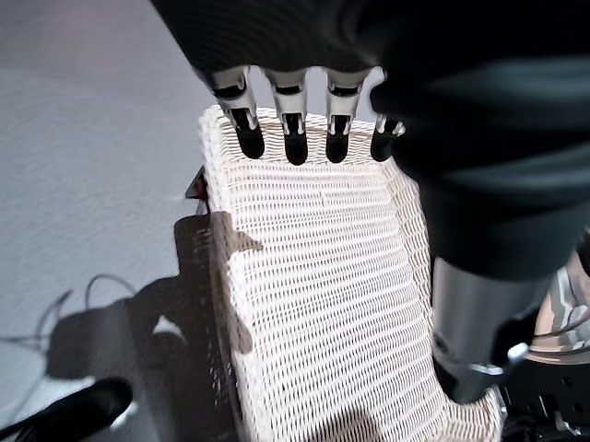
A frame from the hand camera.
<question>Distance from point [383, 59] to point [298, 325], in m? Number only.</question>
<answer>0.321</answer>
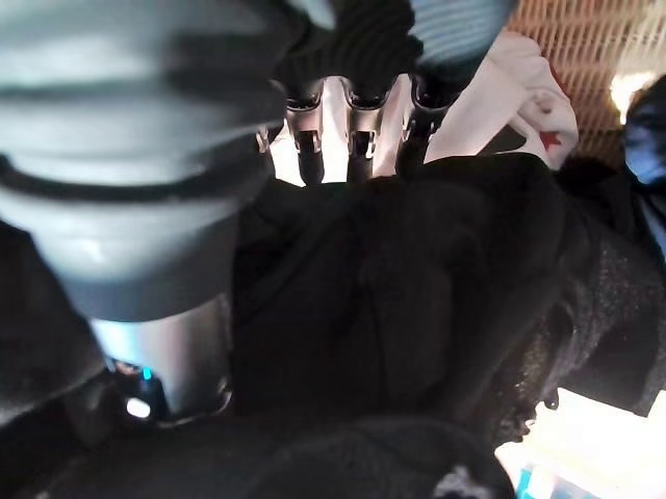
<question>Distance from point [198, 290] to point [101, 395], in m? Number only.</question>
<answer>0.048</answer>
